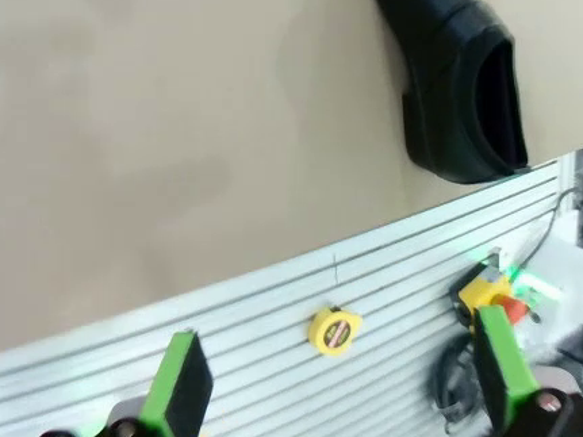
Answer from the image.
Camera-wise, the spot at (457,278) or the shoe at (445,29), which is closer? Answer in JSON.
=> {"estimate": "shoe at (445,29)"}
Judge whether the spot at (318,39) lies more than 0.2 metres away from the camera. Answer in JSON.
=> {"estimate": true}
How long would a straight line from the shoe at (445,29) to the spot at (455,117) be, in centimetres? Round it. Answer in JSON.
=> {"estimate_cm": 6}
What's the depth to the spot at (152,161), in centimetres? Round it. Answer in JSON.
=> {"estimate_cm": 32}
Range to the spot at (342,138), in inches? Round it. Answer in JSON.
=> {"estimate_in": 15}
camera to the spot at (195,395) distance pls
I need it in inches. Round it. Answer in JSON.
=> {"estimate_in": 5}
